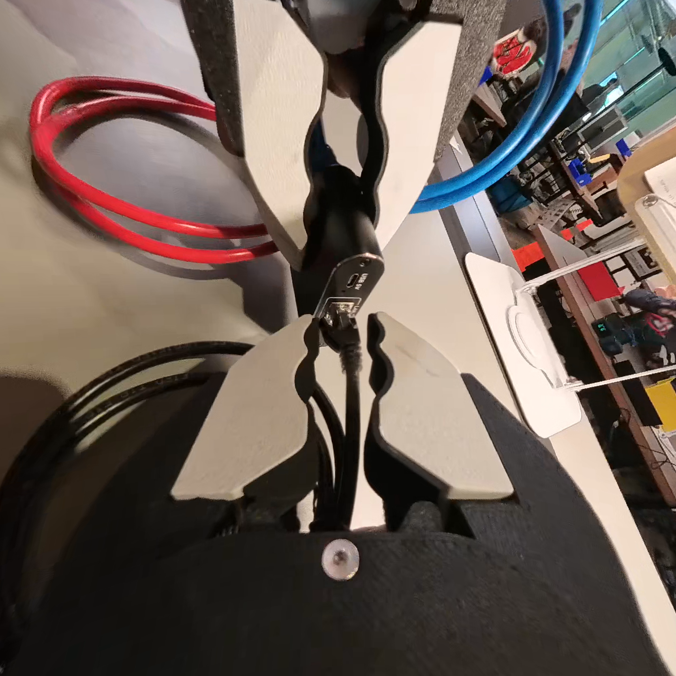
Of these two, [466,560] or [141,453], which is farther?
[141,453]

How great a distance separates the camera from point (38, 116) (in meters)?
0.15

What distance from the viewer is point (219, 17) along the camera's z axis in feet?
0.30

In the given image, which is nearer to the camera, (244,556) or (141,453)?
(244,556)

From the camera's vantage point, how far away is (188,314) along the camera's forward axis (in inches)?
6.33

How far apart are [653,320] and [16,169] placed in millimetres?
2193

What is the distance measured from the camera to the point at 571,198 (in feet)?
11.40

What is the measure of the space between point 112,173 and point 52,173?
3.7cm

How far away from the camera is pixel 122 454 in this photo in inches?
4.90

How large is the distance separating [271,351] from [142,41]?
0.25 meters

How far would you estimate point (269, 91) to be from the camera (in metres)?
0.10

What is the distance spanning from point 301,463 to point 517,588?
4.4cm

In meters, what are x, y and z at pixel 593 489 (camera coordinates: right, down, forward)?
(0.291, 0.173, 0.351)

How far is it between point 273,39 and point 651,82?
7360 millimetres

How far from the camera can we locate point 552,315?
149.2cm

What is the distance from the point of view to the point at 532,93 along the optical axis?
114.96 inches

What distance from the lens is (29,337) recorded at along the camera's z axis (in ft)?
0.40

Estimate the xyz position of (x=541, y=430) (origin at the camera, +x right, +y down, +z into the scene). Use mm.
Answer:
(213, 98, 324)

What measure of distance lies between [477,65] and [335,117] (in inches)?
10.21

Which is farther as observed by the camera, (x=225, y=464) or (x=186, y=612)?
(x=225, y=464)

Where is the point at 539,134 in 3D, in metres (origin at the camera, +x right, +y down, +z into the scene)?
(0.088, -0.088, 0.136)
